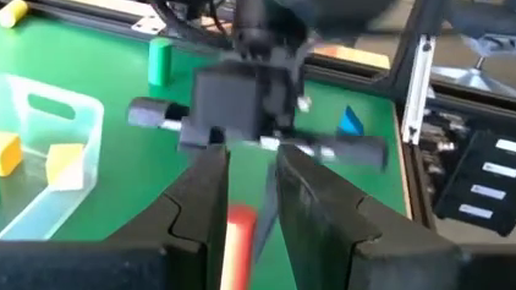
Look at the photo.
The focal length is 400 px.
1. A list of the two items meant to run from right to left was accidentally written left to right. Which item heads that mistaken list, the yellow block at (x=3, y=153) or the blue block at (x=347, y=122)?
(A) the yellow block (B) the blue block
A
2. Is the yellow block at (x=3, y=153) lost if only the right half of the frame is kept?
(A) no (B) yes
B
